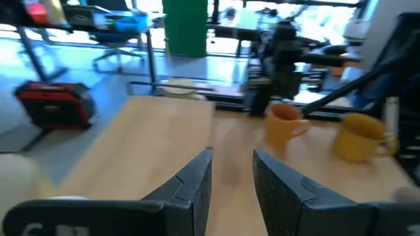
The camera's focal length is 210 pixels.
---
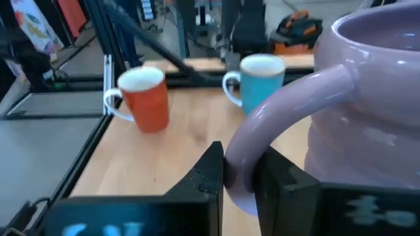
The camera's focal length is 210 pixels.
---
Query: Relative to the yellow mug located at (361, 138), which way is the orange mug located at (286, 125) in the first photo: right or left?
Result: Left.
